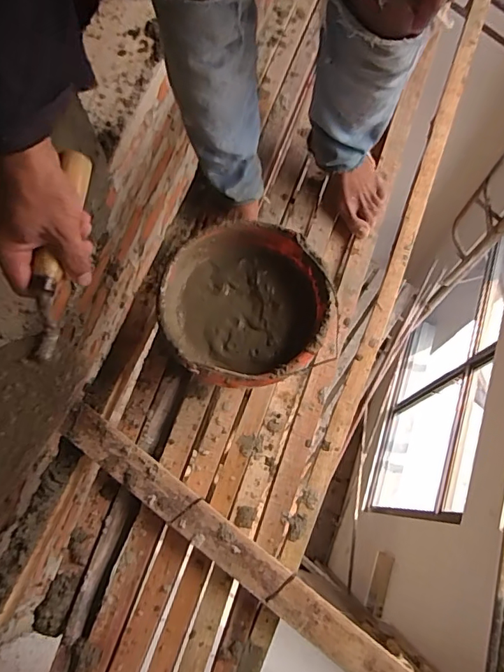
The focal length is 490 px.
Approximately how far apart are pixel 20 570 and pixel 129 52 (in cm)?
90.7

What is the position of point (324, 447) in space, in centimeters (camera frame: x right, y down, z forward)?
(11.9, 18.1, 78.5)

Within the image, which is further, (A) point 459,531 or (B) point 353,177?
(A) point 459,531

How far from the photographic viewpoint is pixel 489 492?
1.72 metres

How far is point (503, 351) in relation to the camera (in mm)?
2086

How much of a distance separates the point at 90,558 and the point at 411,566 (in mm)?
2049

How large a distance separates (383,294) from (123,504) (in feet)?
1.81

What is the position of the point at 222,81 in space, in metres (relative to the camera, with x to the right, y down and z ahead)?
(-0.036, -0.315, 0.621)

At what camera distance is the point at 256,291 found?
0.74 meters

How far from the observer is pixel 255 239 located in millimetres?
759

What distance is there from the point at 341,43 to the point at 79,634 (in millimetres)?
859

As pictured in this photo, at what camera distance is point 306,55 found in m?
1.04

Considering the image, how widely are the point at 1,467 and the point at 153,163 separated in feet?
2.80

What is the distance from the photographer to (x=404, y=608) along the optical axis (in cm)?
223.4

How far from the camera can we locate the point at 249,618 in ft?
2.34

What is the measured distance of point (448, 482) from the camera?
7.814 feet

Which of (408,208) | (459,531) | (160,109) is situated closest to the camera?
(408,208)

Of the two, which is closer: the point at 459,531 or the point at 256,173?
the point at 256,173

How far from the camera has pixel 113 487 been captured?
2.510 ft

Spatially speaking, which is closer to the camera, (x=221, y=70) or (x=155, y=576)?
(x=221, y=70)

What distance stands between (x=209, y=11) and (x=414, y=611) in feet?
7.76

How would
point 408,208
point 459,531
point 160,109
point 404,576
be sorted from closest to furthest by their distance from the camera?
point 408,208
point 160,109
point 459,531
point 404,576

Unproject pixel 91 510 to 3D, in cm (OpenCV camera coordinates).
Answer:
(-24.8, 27.0, 75.4)
